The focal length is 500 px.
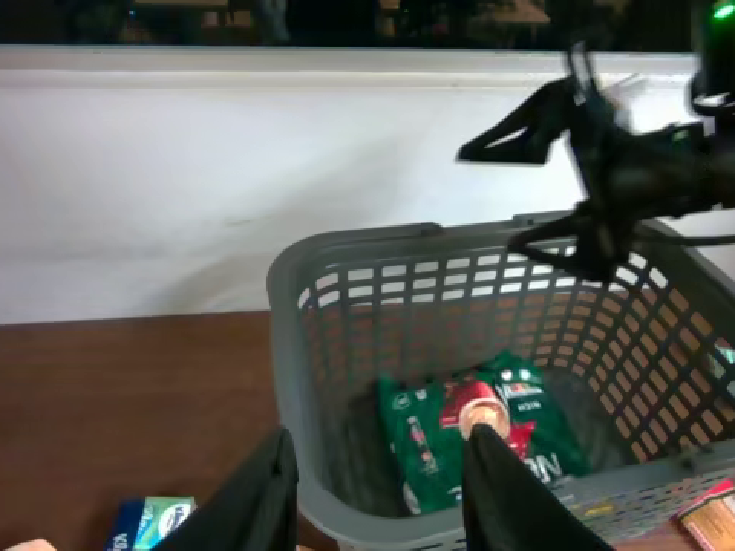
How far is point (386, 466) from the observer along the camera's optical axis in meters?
0.579

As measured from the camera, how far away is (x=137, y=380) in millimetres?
704

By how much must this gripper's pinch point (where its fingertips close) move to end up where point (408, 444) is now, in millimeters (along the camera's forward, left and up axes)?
(426, -38, -144)

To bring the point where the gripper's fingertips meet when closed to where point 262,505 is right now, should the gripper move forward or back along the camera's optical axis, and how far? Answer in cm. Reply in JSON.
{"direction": "back", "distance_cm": 2.6}

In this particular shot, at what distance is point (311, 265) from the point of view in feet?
1.585

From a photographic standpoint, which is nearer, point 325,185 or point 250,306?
point 325,185

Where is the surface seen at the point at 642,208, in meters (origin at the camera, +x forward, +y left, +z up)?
(0.308, -0.176, 0.043)

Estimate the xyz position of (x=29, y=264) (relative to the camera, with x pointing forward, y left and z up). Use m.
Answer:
(0.714, 0.467, 0.016)

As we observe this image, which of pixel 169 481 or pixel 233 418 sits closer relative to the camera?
pixel 169 481

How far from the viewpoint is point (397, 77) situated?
1.961 ft

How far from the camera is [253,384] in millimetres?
698

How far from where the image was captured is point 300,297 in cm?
50.4

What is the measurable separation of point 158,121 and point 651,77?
62.6 centimetres

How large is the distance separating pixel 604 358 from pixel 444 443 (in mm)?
254

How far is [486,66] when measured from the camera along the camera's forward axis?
0.608 meters

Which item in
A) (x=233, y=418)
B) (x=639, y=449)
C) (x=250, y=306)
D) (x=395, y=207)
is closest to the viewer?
(x=639, y=449)

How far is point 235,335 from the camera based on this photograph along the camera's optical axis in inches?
30.23

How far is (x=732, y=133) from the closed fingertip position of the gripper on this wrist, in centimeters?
29.3

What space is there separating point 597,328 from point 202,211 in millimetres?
543

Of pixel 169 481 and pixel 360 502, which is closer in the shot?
pixel 360 502

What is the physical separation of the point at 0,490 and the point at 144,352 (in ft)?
0.735

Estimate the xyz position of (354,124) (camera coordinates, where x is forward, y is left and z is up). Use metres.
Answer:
(0.630, 0.016, 0.190)

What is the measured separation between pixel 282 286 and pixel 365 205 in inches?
11.68

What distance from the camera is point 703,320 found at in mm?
470

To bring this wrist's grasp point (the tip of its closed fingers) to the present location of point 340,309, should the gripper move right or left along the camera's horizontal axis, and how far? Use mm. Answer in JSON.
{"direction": "left", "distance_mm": 33}

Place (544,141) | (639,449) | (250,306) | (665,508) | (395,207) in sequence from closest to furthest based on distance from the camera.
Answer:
(544,141)
(665,508)
(639,449)
(395,207)
(250,306)

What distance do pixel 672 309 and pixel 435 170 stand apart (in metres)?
0.342
